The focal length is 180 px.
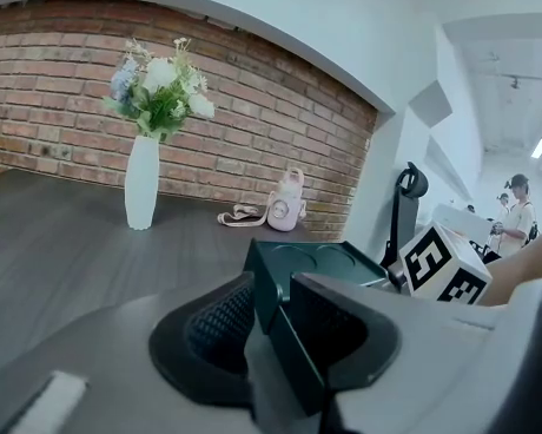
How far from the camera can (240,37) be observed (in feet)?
1.497

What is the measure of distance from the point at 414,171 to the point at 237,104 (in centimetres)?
91.1

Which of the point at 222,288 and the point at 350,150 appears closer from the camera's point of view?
the point at 222,288

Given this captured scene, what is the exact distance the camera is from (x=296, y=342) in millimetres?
177

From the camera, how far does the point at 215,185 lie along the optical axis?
2.197 feet

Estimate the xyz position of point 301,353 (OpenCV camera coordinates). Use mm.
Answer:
(31, 146, 169)

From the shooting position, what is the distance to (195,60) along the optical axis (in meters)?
0.445

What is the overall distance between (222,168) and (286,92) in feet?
1.360

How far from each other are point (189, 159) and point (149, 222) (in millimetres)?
303

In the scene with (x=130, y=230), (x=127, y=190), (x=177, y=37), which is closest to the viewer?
(x=127, y=190)

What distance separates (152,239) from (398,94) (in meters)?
1.256

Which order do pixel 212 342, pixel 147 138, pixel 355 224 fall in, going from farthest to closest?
pixel 355 224 > pixel 147 138 > pixel 212 342

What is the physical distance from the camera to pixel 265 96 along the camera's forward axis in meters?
0.598

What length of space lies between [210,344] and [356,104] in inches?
42.64

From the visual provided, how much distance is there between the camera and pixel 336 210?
101.3cm

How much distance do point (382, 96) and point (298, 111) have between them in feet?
1.497

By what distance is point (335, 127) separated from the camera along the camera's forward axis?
0.786 m

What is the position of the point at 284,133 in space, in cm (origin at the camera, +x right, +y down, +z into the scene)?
(5.8, -35.1, 69.7)

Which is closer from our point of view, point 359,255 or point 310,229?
point 359,255

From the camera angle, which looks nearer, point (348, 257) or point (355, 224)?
point (348, 257)

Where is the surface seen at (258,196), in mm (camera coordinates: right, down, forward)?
(-54, -89, 767)

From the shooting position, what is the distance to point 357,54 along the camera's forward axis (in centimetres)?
52.8

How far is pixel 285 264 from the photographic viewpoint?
29.7 centimetres
